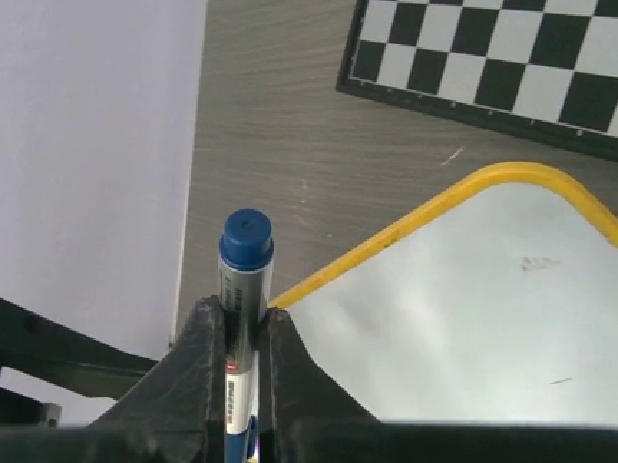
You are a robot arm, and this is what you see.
How far from the spot at (446, 78) is the spot at (359, 194)? I need it in inches. Tell me briefly.
The real-world distance between the spot at (359, 194) and the spot at (446, 78) is approximately 5.7 inches.
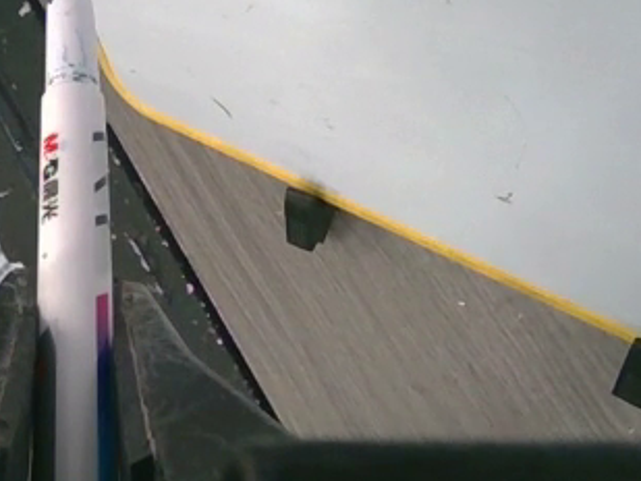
How far from the spot at (202, 430) is the spot at (206, 160)? I need it in inches. Tell me briefly.
The real-world distance between the spot at (206, 160) and the spot at (202, 430) is approximately 14.9 inches.
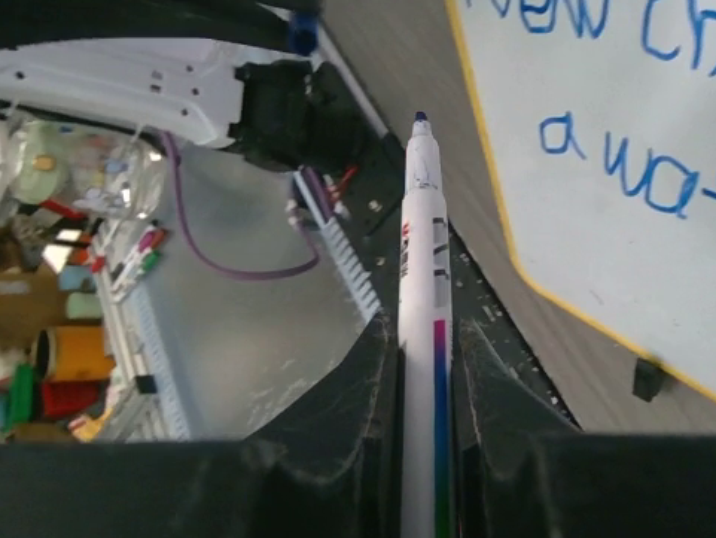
How far from the spot at (311, 258) is the spot at (469, 204)? I need it in inches. Tell me briefly.
The real-world distance between the spot at (469, 204) and the spot at (311, 258) is approximately 8.3 inches.
